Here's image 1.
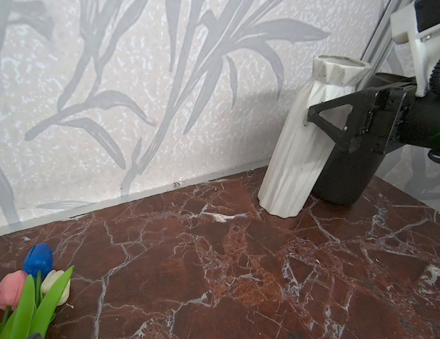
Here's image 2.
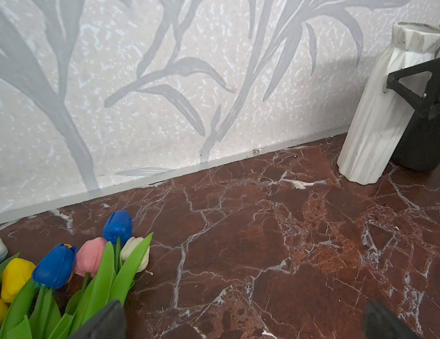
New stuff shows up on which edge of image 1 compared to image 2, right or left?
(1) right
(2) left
(1)

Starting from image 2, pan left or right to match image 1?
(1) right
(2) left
(1)

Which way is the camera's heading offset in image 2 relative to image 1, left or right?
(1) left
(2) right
(1)

